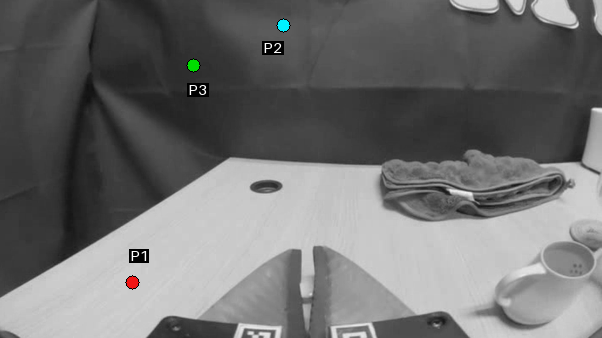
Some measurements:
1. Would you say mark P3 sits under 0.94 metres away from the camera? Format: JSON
{"answer": true}
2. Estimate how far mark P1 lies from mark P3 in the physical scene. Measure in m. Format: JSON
{"answer_m": 0.498}
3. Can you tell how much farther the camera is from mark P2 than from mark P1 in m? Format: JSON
{"answer_m": 0.245}
